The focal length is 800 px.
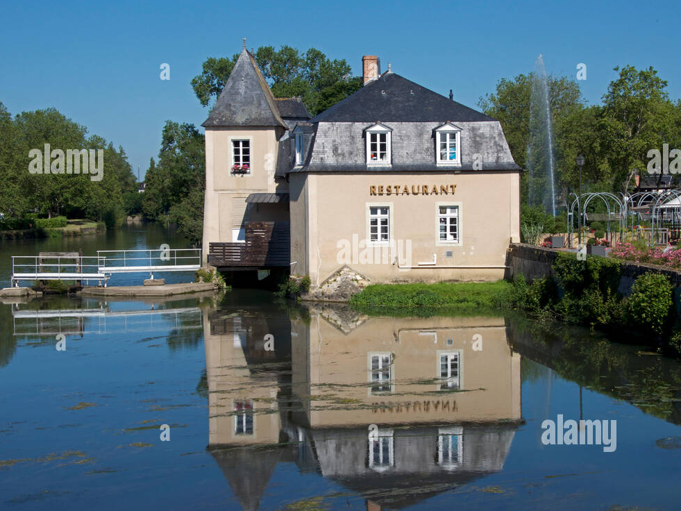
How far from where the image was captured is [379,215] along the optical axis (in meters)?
27.0

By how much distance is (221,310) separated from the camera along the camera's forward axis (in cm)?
2641

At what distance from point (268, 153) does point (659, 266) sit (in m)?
17.7

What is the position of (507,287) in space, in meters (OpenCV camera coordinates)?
(5.44, 1.05, 25.80)

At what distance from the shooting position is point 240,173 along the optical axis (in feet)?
105

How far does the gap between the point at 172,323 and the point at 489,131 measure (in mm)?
12434

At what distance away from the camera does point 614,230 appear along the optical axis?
104 ft

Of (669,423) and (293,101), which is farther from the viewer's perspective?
(293,101)

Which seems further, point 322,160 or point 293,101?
point 293,101

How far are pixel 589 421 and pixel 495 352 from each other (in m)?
5.75

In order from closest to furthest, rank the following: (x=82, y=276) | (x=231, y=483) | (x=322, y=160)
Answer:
1. (x=231, y=483)
2. (x=322, y=160)
3. (x=82, y=276)

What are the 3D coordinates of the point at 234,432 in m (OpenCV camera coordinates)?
(-1.58, 2.63, 11.89)

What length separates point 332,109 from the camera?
28.6m

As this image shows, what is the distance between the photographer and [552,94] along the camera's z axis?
2463 inches

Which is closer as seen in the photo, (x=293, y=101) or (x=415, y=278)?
(x=415, y=278)

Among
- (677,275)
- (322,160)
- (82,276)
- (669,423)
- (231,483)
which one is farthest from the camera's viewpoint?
(82,276)

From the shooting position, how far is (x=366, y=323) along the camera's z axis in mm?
22496

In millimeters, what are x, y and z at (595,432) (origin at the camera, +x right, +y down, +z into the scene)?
(3723, 2584, 11437)

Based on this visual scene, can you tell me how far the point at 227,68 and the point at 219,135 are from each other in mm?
32620

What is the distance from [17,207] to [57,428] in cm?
6426

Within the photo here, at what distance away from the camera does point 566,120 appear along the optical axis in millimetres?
55397

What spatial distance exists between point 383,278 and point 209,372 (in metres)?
11.6

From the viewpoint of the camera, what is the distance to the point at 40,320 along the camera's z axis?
24.5m
